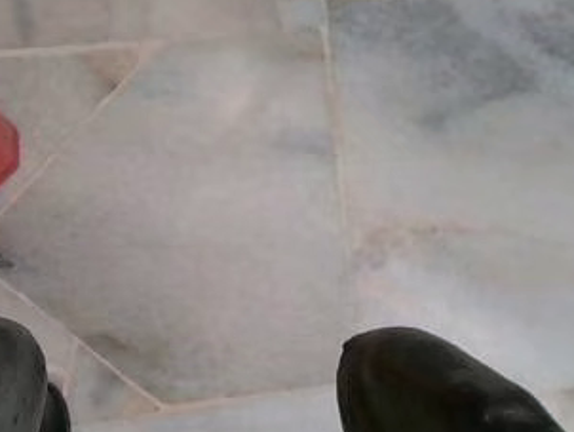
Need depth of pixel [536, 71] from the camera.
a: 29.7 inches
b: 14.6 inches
a
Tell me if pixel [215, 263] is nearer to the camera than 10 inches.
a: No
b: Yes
a
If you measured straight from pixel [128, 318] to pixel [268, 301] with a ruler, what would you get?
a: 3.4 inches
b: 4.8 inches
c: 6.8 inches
b
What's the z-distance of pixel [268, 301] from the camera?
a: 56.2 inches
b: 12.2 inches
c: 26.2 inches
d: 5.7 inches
c
